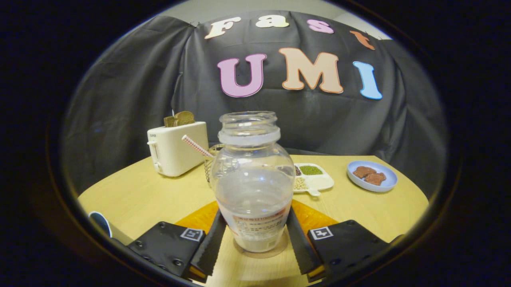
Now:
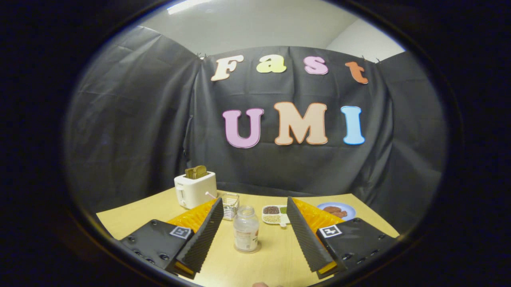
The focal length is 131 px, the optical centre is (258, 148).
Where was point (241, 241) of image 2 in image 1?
[256, 234]
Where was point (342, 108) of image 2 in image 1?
[354, 63]
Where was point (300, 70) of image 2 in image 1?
[304, 27]
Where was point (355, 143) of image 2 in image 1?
[373, 97]
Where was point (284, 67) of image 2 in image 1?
[286, 24]
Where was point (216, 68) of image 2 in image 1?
[210, 29]
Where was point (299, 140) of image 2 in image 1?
[311, 86]
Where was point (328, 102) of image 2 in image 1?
[339, 55]
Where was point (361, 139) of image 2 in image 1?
[379, 95]
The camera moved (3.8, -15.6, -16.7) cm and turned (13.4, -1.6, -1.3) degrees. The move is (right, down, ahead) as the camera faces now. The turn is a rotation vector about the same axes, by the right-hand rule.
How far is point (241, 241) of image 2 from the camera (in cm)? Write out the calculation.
In image 1: (256, 234)
Lens distortion: too large to triangulate
Estimated depth ≈ 22.9 cm
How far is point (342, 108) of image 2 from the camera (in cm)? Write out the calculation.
In image 1: (354, 63)
Lens distortion: too large to triangulate
Estimated depth ≈ 70.0 cm
